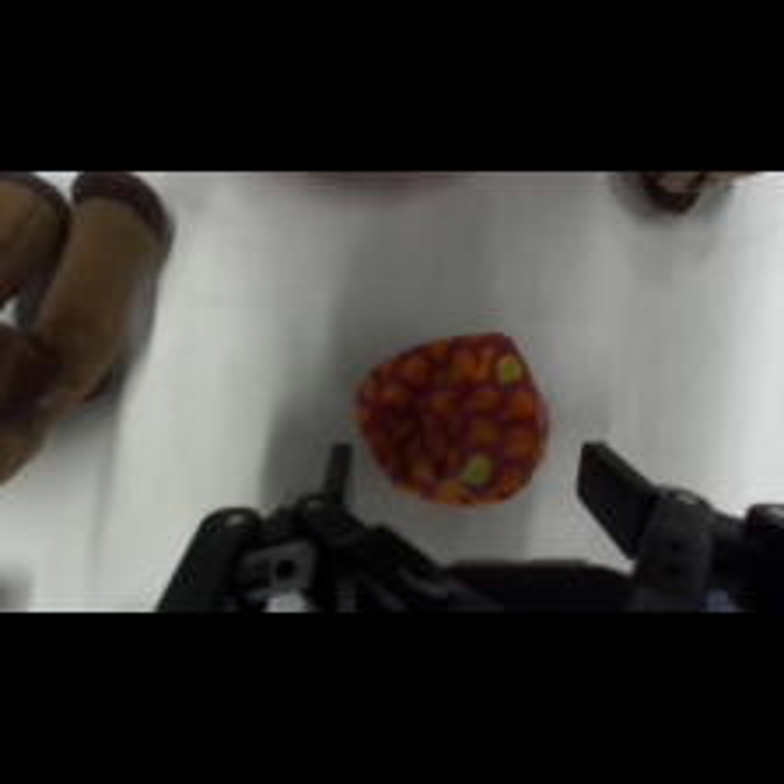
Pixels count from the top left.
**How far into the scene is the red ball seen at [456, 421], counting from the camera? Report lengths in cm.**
15.1 cm, roughly.

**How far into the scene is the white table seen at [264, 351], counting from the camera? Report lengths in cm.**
19.0 cm, roughly.

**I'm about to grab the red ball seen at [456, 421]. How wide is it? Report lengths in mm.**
64 mm wide.

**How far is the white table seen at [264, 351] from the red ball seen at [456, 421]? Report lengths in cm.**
Roughly 9.4 cm.

